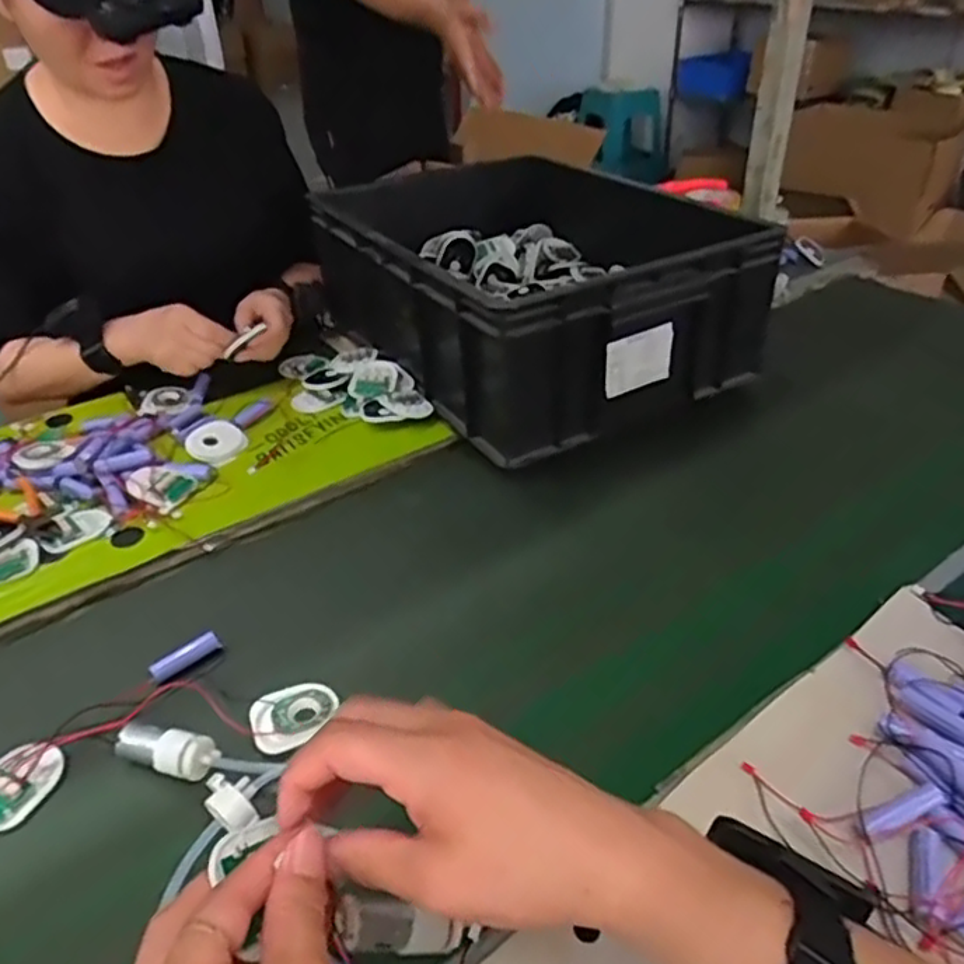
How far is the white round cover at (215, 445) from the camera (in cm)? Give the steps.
Edge pixels: (183, 442), (248, 442)
Actual span ~ 6.6 cm
Span in pixels = 248 - 183 = 65 px
Focal length ~ 780 px
Depth = focal length * actual span / span in pixels = 780 * 6.6 / 65 = 79.2 cm
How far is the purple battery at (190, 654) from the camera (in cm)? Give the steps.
Edge pixels: (151, 679), (219, 639)
Actual span ~ 5.7 cm
Span in pixels = sqrt((219 - 151)**2 + (679 - 639)**2) = 79 px
Depth = focal length * actual span / span in pixels = 780 * 5.7 / 79 = 56.3 cm
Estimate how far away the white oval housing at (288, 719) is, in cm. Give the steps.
Edge pixels: (251, 732), (340, 702)
Actual span ~ 6.3 cm
Span in pixels = sqrt((340 - 251)**2 + (732 - 702)**2) = 94 px
Depth = focal length * actual span / span in pixels = 780 * 6.3 / 94 = 52.3 cm
